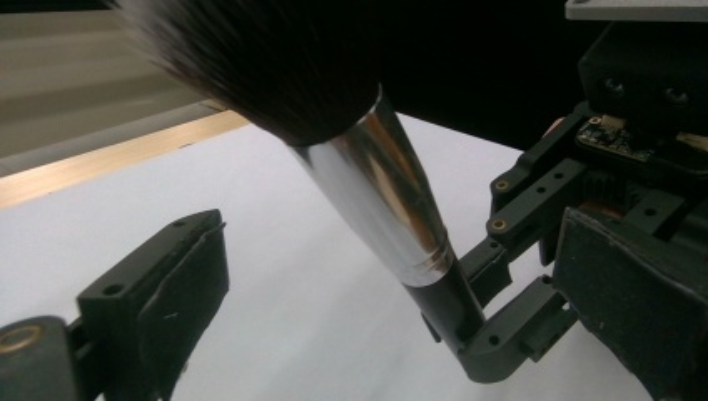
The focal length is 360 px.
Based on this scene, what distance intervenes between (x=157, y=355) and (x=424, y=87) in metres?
1.02

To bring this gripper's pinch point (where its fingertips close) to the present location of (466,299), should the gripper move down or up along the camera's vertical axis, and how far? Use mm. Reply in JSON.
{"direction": "down", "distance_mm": 18}

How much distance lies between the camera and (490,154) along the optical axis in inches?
17.41

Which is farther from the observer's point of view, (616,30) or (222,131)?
(222,131)

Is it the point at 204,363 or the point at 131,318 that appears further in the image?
the point at 204,363

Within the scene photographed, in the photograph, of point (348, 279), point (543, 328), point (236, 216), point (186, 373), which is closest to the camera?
point (543, 328)

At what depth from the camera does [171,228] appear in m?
0.09

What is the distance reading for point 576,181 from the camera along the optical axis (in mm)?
144

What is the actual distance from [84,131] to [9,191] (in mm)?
1166

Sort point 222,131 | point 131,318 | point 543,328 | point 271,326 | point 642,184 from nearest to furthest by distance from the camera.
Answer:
point 131,318, point 543,328, point 642,184, point 271,326, point 222,131

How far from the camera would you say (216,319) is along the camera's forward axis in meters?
0.22

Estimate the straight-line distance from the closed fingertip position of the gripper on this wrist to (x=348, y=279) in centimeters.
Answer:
15.3

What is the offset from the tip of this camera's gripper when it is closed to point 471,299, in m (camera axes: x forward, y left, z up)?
(-0.020, -0.021, -0.018)

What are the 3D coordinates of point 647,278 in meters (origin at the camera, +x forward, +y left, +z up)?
(0.074, -0.060, -0.016)

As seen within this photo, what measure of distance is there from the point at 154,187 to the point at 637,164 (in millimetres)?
351

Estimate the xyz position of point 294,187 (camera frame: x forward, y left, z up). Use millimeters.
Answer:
(351, 58, 12)

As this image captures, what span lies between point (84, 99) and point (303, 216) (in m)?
1.35

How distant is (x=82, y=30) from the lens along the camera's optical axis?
46.18 inches

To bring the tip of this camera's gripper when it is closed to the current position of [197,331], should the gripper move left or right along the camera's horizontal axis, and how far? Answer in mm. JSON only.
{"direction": "left", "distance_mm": 48}

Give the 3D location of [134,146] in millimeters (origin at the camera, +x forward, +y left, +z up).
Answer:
(434, 266, 66)

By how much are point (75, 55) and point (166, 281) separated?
1500 millimetres

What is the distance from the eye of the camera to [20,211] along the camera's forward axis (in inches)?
11.43

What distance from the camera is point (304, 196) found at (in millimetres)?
340

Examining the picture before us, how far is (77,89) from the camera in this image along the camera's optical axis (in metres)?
1.22

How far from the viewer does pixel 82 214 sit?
0.29m

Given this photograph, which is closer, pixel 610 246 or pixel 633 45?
pixel 610 246

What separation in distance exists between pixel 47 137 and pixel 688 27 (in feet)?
5.20
